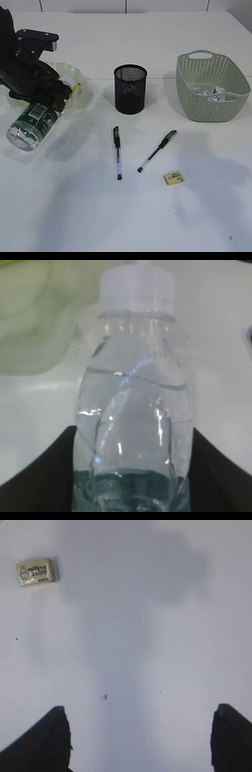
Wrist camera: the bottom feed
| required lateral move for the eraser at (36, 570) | Left |
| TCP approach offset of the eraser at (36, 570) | 0.20 m |
